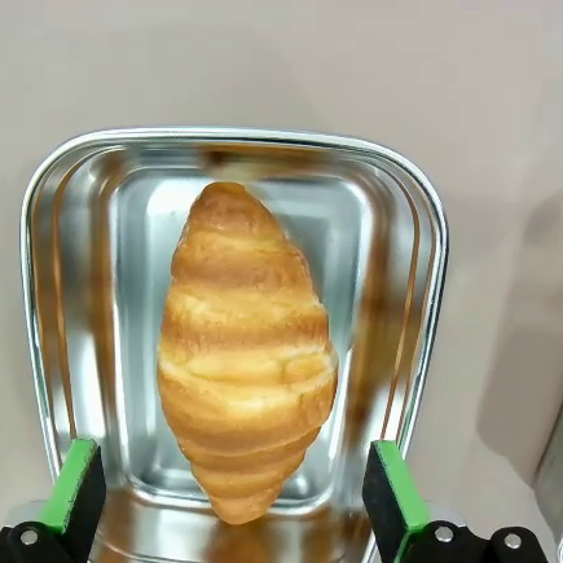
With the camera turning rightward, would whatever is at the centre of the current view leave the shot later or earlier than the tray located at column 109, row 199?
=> later
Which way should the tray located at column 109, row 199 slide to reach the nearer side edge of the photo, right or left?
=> left
